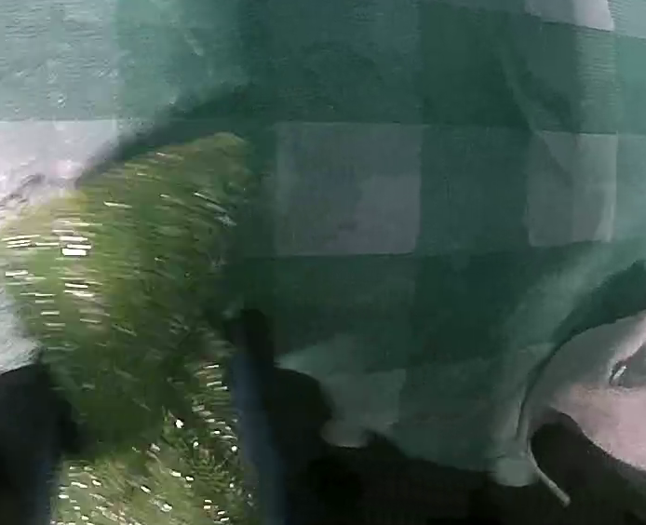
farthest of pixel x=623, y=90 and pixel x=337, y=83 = pixel x=623, y=90
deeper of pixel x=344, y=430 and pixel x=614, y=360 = pixel x=614, y=360
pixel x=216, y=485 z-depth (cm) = 11.6
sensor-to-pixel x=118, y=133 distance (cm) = 10.7
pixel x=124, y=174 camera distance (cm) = 10.5
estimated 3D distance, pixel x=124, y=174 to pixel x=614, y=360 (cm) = 15.2
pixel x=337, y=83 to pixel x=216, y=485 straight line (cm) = 8.9
